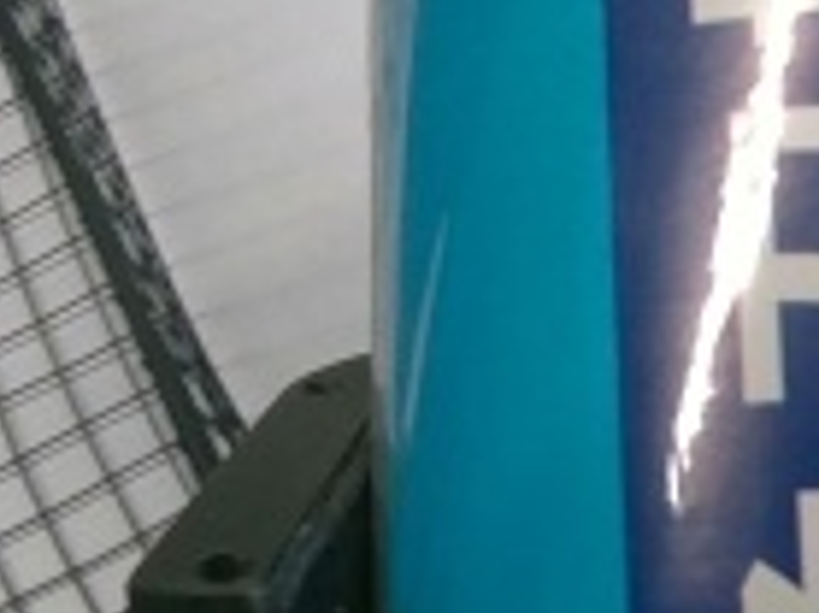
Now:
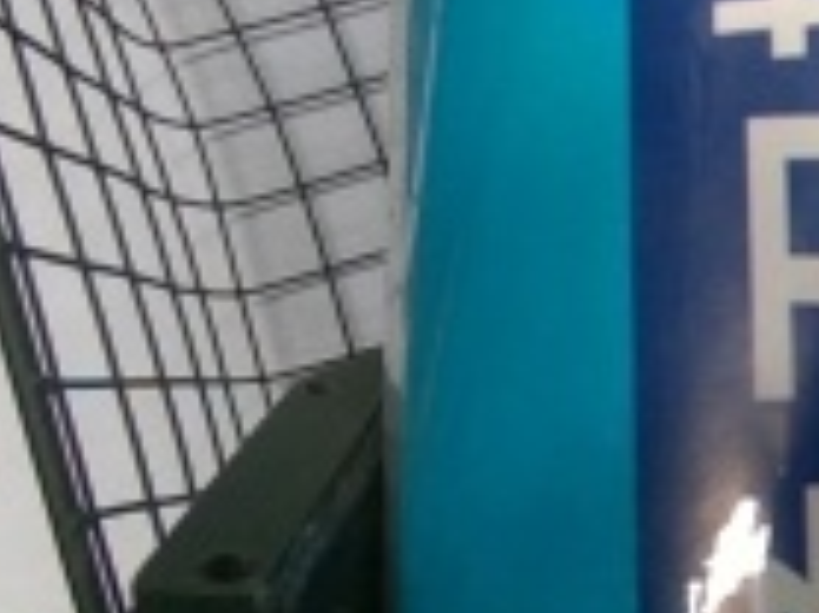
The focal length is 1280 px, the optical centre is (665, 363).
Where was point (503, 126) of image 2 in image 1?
moved
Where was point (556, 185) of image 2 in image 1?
moved
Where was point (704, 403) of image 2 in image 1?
moved
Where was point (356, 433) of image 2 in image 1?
on the gripper
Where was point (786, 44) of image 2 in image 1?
moved
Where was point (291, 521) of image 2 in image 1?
on the gripper
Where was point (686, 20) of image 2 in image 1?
moved
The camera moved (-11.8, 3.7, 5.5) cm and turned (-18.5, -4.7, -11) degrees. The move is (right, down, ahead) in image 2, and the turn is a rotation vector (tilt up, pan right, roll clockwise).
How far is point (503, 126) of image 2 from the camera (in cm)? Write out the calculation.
In image 1: it moved, so can't triangulate
Depth by eye ≈ 6.9 cm
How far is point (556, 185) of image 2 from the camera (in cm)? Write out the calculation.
In image 1: it moved, so can't triangulate
Depth by eye ≈ 6.7 cm
